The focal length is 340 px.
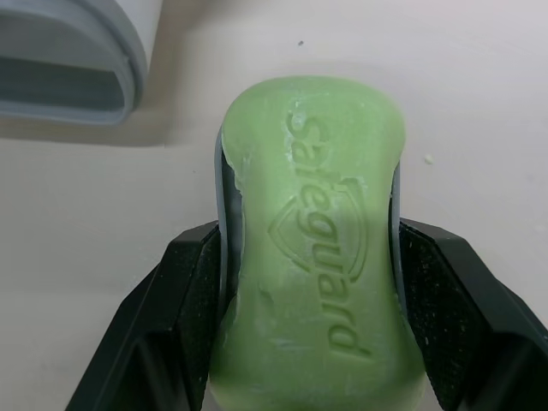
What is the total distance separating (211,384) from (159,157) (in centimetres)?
6.6

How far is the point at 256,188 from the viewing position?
3.12 inches

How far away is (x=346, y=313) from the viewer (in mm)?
70

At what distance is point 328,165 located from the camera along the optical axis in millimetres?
79

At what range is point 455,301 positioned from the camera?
2.53 inches

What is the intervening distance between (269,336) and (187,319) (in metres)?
0.018

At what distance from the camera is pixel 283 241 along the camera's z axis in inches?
2.88

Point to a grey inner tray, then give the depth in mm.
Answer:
(225, 197), 92 mm

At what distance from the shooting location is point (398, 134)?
90 mm

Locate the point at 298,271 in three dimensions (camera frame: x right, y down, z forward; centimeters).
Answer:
(0.5, 1.4, 7.1)

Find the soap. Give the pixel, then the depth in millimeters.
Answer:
[313, 249], 72 millimeters

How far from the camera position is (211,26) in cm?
11.7

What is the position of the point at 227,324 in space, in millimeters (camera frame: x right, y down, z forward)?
(-11, 27, 77)

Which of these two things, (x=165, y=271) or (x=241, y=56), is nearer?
(x=165, y=271)

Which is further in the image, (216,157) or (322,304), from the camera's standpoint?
(216,157)

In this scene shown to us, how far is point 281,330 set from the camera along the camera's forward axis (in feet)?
0.231

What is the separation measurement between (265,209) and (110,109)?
0.054 m

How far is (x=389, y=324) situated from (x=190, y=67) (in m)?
0.099

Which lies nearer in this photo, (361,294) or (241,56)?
(361,294)
